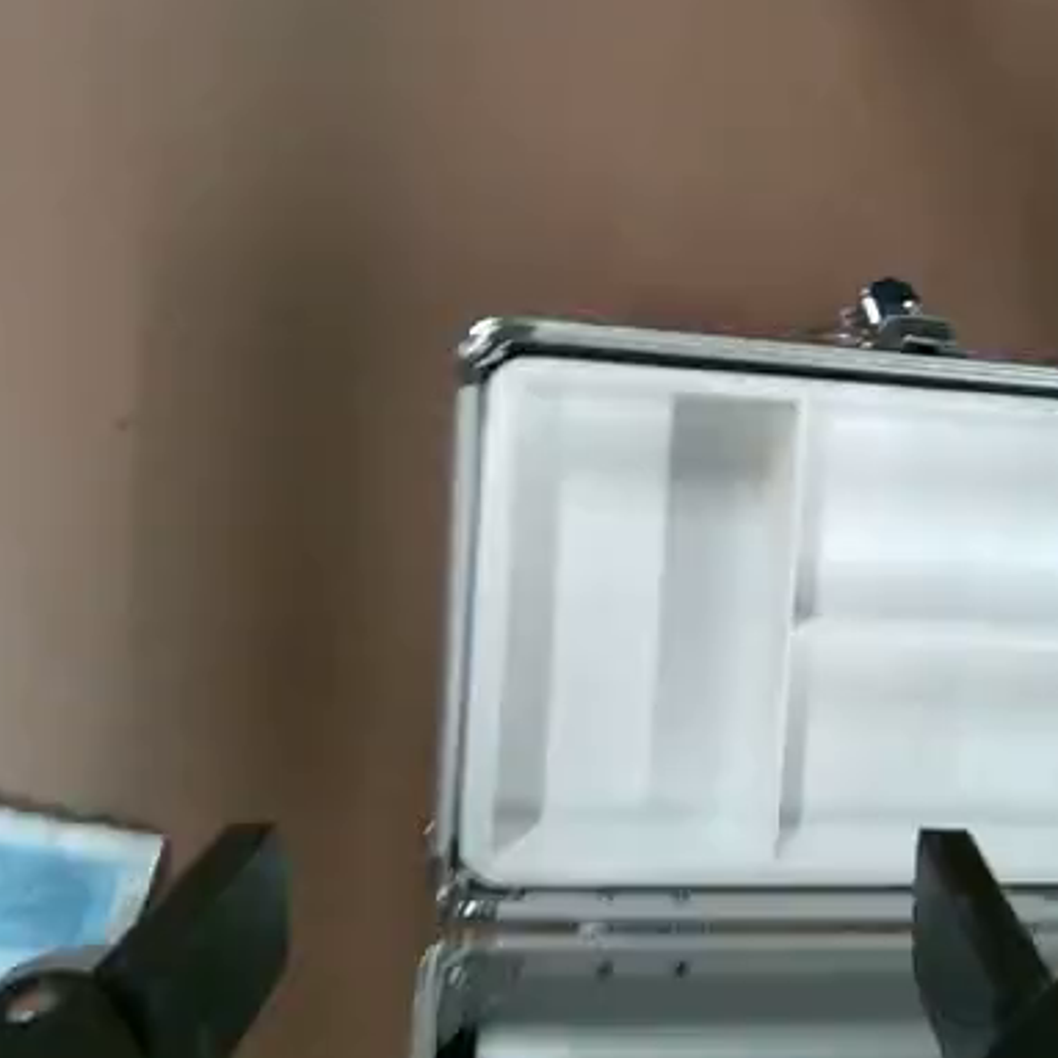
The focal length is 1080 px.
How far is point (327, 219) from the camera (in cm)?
38.6
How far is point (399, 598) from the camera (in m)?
0.393
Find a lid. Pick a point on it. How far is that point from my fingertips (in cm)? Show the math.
Where the fingertips would meet: at (605, 843), depth ≈ 15.6 cm
Lid: at (802, 606), depth ≈ 33.6 cm
Forward = object depth - fingertip depth = 33.6 - 15.6 = 18.0 cm
Right of the fingertips ≈ 5.2 cm
Down from the fingertips ≈ -1.6 cm
Distance = √(forward² + right² + down²) = √(18.0² + 5.2² + (-1.6)²) = 18.8 cm
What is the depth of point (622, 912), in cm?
28.9
